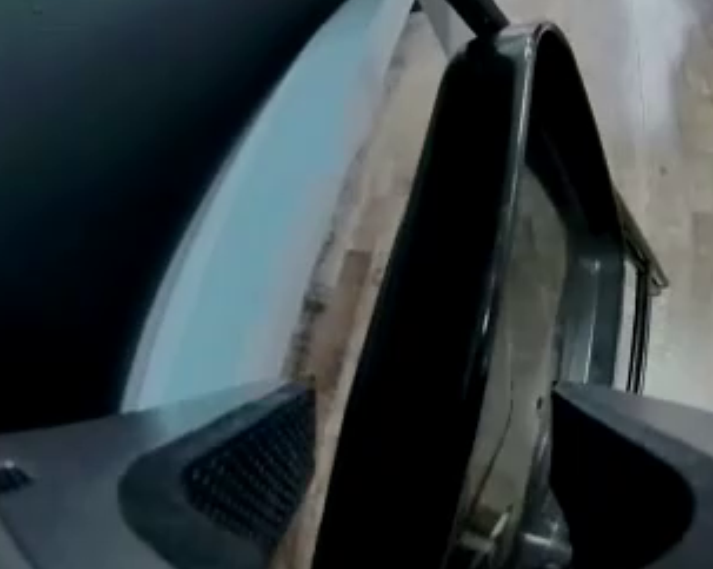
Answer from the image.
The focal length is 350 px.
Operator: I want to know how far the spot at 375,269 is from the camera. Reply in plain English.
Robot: The spot at 375,269 appears at a camera distance of 1014 millimeters.
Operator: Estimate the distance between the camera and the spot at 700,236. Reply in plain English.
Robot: The spot at 700,236 is at a depth of 545 millimeters.
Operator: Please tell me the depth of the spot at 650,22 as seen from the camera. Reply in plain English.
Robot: The image puts the spot at 650,22 at a depth of 652 millimeters.
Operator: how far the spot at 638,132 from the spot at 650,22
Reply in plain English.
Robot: The straight-line distance between the spot at 638,132 and the spot at 650,22 is 450 millimeters.
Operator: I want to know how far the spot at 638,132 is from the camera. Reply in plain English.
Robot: The distance from the camera to the spot at 638,132 is 653 millimeters.
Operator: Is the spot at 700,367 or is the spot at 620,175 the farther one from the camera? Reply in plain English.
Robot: Given the spot at 700,367 and the spot at 620,175, the farther one from the lens is the spot at 620,175.
